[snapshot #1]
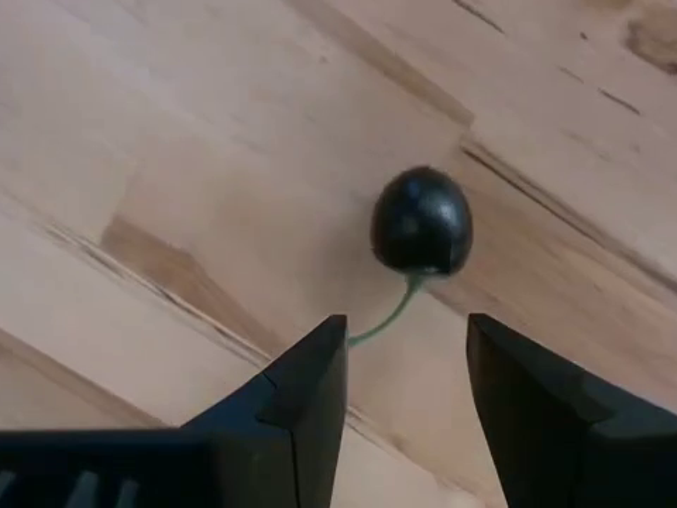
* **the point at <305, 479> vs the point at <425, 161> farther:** point at <425, 161>
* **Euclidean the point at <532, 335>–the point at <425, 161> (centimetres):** 5.9
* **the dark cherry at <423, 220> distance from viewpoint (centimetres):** 10.5
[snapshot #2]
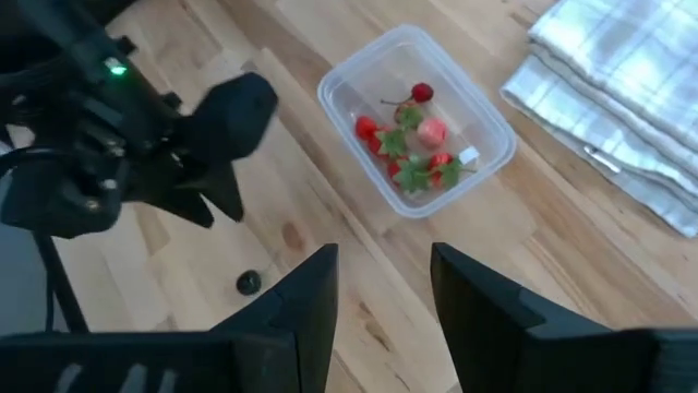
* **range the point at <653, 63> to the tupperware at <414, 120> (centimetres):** 21.7
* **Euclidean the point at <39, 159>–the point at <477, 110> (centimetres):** 35.0
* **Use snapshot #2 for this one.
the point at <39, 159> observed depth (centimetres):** 17.9
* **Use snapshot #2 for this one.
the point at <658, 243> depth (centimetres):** 30.1
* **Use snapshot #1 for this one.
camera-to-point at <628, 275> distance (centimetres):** 11.7
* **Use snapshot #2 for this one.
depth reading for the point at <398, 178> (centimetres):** 34.9
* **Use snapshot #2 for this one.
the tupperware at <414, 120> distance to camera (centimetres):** 36.9
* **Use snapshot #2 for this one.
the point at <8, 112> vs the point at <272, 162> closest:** point at <8, 112>
